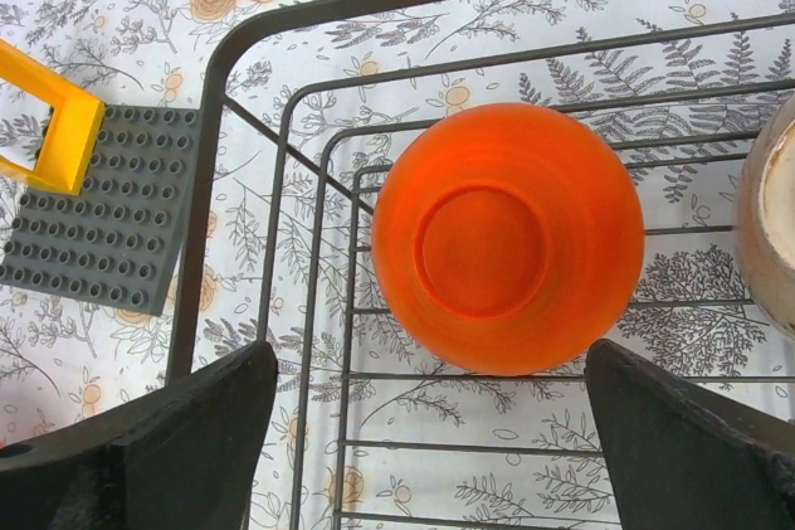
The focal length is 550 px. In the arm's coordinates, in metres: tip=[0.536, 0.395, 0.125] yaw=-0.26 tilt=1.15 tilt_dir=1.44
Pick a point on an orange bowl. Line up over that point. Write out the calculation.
Orange bowl: at (507, 223)
Going straight down, the gripper lands at: (479, 374)
Offset right in the image ≈ 0.019 m
Offset up in the image ≈ 0.044 m
Image right, in the arm's axes = (cos(yaw), sin(yaw)) = (cos(-0.26), sin(-0.26)) = (0.966, -0.257)
Image up, in the arm's axes = (-sin(yaw), cos(yaw)) = (0.257, 0.966)
Move = offset right × image right + offset up × image up = 0.019 × (0.966, -0.257) + 0.044 × (0.257, 0.966) = (0.030, 0.038) m
Goal = tip + move = (0.536, 0.395) + (0.030, 0.038) = (0.566, 0.433) m
Distance to move = √(0.030² + 0.038²) = 0.048 m
Already lined up (within 0.02 m)? 0.048 ≥ 0.02, so no
